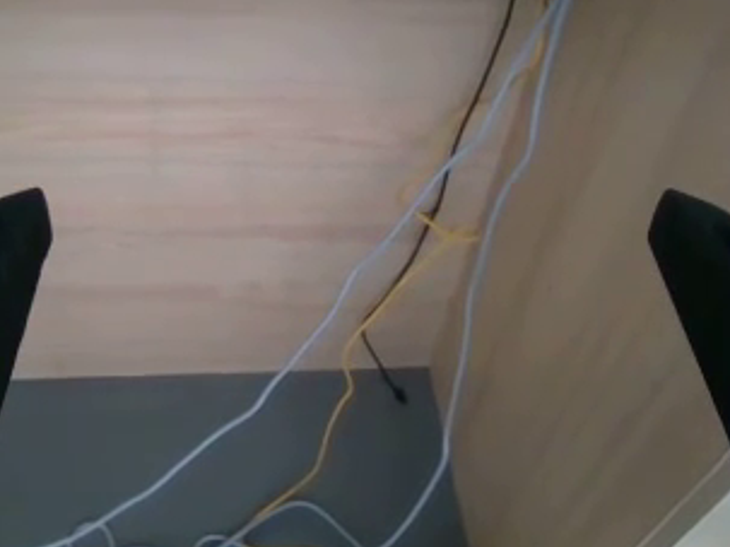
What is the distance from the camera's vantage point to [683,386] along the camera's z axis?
0.658 m

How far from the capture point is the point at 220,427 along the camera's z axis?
1.185 meters

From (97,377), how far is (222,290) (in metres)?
0.276

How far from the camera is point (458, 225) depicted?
1.054 metres

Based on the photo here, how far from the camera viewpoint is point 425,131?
0.939 meters

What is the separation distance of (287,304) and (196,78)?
0.402 m

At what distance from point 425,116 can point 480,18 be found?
132 millimetres

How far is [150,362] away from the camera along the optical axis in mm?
1199

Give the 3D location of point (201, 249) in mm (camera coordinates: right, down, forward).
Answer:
(-211, -28, 1033)

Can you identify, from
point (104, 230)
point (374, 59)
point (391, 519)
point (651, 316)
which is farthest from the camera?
point (391, 519)

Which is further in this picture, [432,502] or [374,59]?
[432,502]

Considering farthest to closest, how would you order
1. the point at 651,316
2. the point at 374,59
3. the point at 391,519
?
the point at 391,519 > the point at 374,59 > the point at 651,316

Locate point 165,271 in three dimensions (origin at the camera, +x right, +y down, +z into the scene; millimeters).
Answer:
(-265, 0, 1055)

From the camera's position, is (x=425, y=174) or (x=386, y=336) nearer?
(x=425, y=174)

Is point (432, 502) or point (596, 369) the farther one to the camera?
point (432, 502)

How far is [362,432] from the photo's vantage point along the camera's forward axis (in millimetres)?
1214

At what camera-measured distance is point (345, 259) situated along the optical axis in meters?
1.085

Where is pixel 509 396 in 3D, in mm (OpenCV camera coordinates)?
(172, 149, 980)

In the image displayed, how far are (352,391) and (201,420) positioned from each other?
0.236 metres

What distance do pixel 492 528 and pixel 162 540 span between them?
0.438 m

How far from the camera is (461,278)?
1.128m

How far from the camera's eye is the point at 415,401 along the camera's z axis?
1.256 meters

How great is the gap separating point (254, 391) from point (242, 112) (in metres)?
0.501
